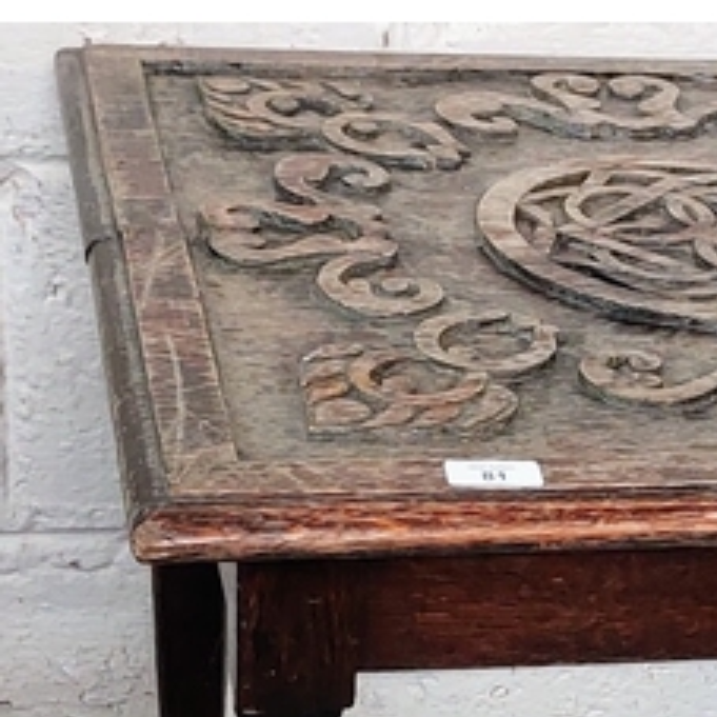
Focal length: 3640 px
What is the depth separation between the white paper label located at (494,472) and point (191,64), the farther of the two? Give it in meters.
approximately 0.41m

What is the depth separation between point (355,450) and point (14,326), the farther of the two? Give it in meters.
approximately 0.51m

depth of the central circular carving
Give it in meters.
approximately 1.78m

Depth to point (191,210), please. Give it in meters.
approximately 1.77m

How distant is the central circular carving located at (702,244) from the white paper label located at (494,472)? Give it in meters.
approximately 0.28m

